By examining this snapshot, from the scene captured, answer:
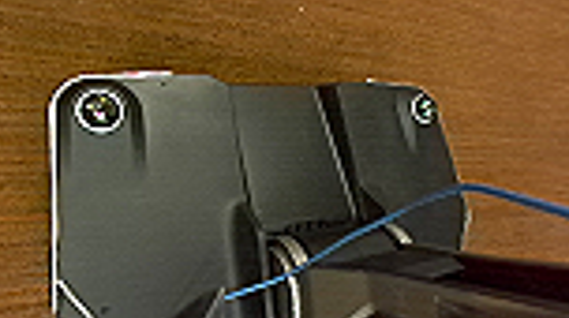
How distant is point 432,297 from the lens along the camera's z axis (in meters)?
0.242

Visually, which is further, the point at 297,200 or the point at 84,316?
the point at 297,200

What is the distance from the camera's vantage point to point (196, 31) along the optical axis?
72.3cm

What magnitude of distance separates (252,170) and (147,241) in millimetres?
179

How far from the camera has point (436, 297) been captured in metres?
0.240

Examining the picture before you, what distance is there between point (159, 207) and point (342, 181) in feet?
0.966

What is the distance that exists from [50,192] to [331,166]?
0.396 meters

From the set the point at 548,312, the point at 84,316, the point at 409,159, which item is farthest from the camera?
the point at 409,159

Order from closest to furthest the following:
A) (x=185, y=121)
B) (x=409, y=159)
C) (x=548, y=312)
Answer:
(x=548, y=312), (x=185, y=121), (x=409, y=159)

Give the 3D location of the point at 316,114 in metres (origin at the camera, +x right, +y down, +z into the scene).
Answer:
(0.056, -0.080, 0.604)

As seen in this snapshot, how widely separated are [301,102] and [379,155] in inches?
6.40

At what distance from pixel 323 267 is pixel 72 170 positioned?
0.309 metres

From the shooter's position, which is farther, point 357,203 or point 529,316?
point 357,203

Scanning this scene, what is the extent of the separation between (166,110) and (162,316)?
258 millimetres

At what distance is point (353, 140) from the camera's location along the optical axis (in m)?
0.565

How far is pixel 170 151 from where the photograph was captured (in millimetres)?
442

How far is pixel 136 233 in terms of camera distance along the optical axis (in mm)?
403

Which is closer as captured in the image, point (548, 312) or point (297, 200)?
point (548, 312)

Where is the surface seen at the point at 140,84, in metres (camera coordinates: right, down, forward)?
(-0.193, -0.101, 0.450)

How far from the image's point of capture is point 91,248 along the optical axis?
1.255 feet

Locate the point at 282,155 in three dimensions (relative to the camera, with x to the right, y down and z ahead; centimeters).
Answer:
(-0.3, -0.6, 54.3)

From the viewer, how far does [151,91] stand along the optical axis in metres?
0.454

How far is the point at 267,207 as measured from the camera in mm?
499
